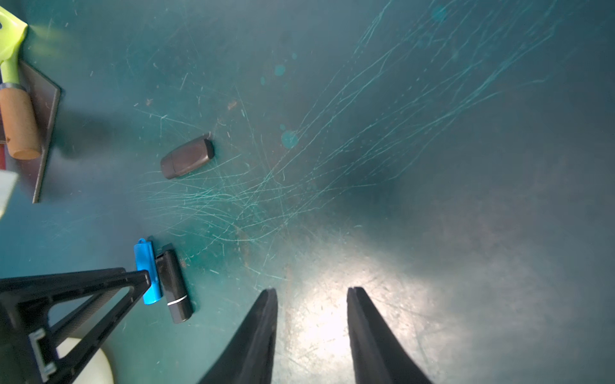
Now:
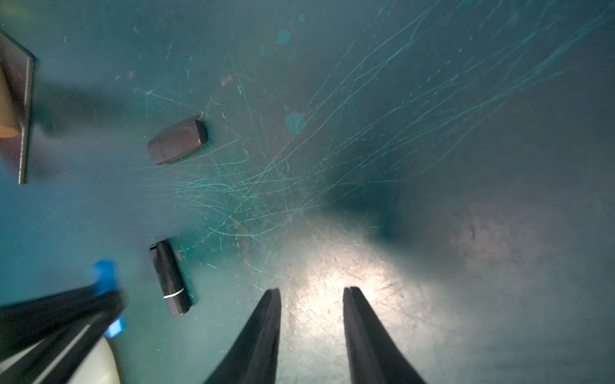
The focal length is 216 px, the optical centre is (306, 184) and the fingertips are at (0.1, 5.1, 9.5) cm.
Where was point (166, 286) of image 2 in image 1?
[170, 293]
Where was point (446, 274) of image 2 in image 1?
[423, 265]
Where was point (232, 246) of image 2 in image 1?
[233, 251]
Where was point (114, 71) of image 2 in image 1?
[133, 100]
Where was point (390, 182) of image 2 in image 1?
[370, 186]
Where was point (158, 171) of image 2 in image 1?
[168, 185]
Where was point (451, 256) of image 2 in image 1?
[425, 249]
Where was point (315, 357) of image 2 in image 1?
[310, 356]
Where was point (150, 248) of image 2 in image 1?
[156, 257]
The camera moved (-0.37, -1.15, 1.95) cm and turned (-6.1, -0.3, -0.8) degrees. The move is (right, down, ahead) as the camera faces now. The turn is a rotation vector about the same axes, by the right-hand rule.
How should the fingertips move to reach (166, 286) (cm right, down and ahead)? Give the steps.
Same point in image 1: (170, 293)
Lens distortion: small
Without the rotation = (170, 293) rotated by (6.1, 0.3, 0.8) degrees = (176, 263)
Parallax in y = 263 - 286 = -23 px
Pixels from centre = 263 - 184 = 79 px
Depth = (focal length * move down - pixels from centre * move ahead) / parallax = (216 * (-1.15) - 79 * 1.95) / (-23) = (-248.4 - 154.05) / (-23) = -402.45 / (-23) = 17.5 cm
Right of the camera ~ -11.4 cm
Down from the camera ~ 7.8 cm
Offset = (right, down, depth) - fingertips = (-11.4, 7.8, 17.5) - (0.1, 5.1, 9.5) = (-11.5, 2.7, 8.0) cm
Between the fingers? no
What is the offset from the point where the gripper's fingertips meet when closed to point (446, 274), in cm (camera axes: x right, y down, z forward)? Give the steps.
Same point in image 1: (423, 265)
Lens distortion: small
Without the rotation = (423, 265) rotated by (6.1, 0.3, 0.8) degrees = (420, 241)
Parallax in y = 241 - 274 = -33 px
Pixels from centre = 241 - 184 = 57 px
Depth = (focal length * move down - pixels from centre * move ahead) / parallax = (216 * (-1.15) - 57 * 1.95) / (-33) = (-248.4 - 111.15) / (-33) = -359.55 / (-33) = 10.9 cm
Right of the camera ~ 7.1 cm
Down from the camera ~ 4.3 cm
Offset = (right, down, depth) - fingertips = (7.1, 4.3, 10.9) - (0.1, 5.1, 9.5) = (7.0, -0.8, 1.4) cm
Between the fingers? no
